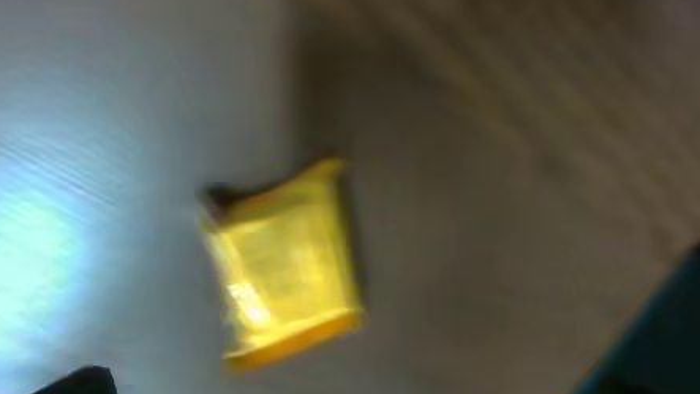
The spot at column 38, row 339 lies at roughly 21 cm from the camera.
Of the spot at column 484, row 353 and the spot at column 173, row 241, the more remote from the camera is the spot at column 484, row 353.
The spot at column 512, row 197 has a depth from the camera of 24 cm.
